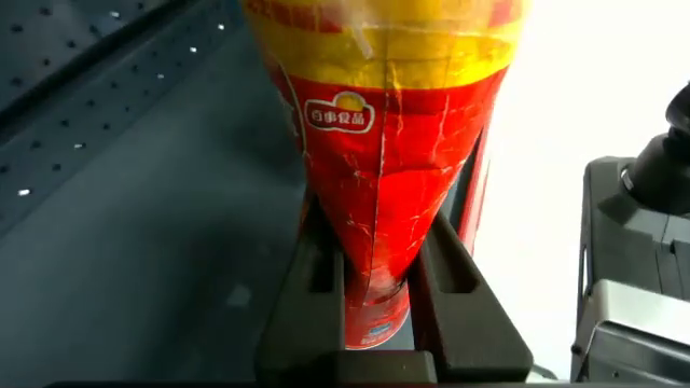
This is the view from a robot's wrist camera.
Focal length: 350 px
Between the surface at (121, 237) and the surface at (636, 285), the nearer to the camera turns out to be the surface at (121, 237).
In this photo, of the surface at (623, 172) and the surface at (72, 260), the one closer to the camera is the surface at (72, 260).
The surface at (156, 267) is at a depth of 0.237 meters.
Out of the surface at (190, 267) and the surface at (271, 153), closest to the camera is the surface at (190, 267).
